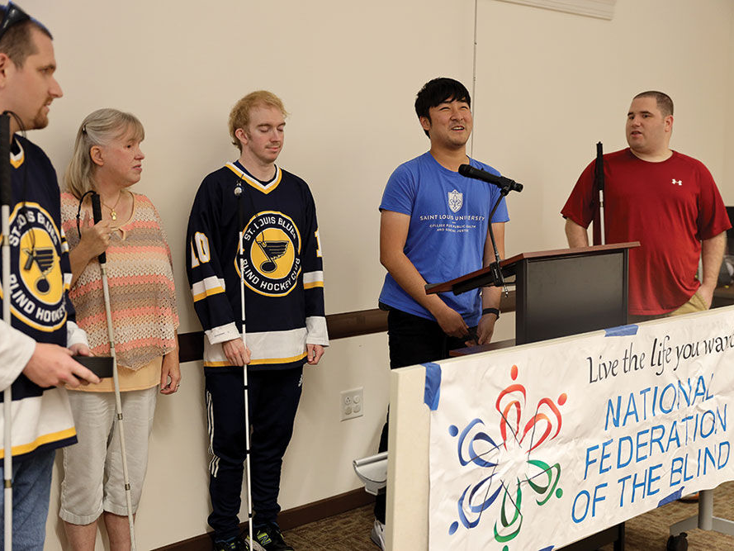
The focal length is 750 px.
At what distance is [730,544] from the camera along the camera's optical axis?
2.95m

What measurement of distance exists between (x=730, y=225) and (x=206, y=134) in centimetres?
235

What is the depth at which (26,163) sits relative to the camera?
161cm

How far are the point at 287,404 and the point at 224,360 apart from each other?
32 centimetres

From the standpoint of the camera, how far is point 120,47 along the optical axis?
2.58m

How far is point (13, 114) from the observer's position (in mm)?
1555

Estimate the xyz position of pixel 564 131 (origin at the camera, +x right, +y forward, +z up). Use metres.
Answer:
(1.10, 4.16, 0.80)

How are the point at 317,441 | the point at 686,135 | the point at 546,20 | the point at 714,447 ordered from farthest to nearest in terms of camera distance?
the point at 686,135 → the point at 546,20 → the point at 317,441 → the point at 714,447

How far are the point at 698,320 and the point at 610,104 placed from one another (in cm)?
235

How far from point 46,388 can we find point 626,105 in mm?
3825

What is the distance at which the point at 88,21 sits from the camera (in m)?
2.50

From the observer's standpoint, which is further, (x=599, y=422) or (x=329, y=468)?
(x=329, y=468)

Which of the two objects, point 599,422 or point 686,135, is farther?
point 686,135

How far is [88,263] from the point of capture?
232cm

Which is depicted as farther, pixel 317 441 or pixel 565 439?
pixel 317 441

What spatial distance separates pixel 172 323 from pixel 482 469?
1193 millimetres

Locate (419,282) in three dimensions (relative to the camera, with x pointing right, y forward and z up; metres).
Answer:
(0.19, 2.69, -0.02)

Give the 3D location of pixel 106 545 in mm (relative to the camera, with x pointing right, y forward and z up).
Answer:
(-914, 2658, -946)

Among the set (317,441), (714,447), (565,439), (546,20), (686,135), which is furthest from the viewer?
(686,135)

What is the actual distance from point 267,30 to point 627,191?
1.69m

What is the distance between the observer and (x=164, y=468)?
2807 millimetres

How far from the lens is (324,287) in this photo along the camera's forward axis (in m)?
3.15

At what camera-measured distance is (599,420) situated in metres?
2.09
